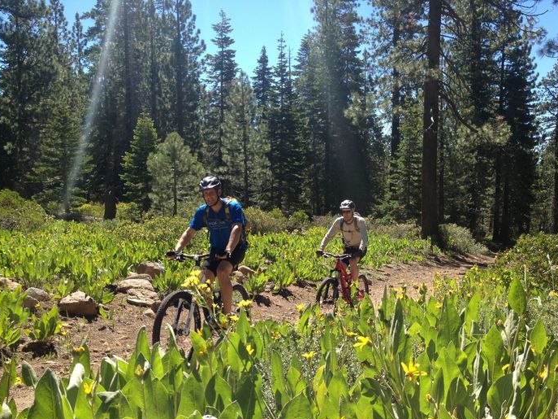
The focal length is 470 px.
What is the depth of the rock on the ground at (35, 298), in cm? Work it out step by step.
Endpoints: (24, 298), (50, 298)
Physical size ≈ 32.8 cm
Size in pixels = 50 − 24 = 26 px
Distance = focal length × physical size / size in pixels = 470 × 32.8 / 26 = 592.9 cm
